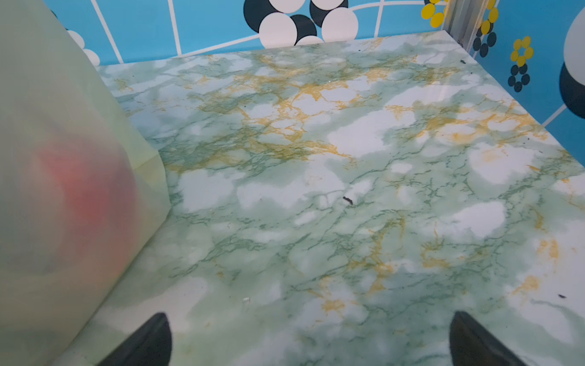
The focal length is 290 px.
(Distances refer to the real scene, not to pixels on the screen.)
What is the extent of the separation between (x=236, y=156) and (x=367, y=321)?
161 millimetres

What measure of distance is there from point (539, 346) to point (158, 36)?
489 millimetres

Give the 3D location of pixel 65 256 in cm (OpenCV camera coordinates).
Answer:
(-10.7, 3.2, 14.4)

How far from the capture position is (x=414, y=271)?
17.9 centimetres

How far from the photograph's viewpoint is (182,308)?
0.591ft

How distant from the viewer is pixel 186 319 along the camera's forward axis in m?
0.176

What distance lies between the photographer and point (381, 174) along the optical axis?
0.751ft

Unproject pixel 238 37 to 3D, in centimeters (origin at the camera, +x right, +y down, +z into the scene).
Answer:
(-7.6, -19.9, 40.9)

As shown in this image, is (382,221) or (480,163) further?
(480,163)

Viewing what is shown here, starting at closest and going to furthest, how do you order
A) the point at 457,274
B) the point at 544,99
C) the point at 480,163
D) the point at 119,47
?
the point at 457,274
the point at 480,163
the point at 544,99
the point at 119,47

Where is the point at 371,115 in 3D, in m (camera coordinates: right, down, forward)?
(0.079, -0.063, 0.275)

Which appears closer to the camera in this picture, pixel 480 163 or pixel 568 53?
pixel 480 163

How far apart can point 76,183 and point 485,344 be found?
0.549 ft

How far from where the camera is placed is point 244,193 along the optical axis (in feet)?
0.753

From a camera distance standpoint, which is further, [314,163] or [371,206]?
[314,163]

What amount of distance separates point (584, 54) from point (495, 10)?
139 mm

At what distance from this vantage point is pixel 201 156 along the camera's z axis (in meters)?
0.260

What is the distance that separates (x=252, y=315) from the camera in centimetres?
17.4

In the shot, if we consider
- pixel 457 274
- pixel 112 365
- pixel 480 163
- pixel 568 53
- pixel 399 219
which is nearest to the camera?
pixel 112 365

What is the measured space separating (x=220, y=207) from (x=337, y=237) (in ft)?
0.300

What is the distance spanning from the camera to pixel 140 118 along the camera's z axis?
0.990 feet

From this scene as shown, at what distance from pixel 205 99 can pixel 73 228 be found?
203 millimetres

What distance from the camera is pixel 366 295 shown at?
6.82 inches
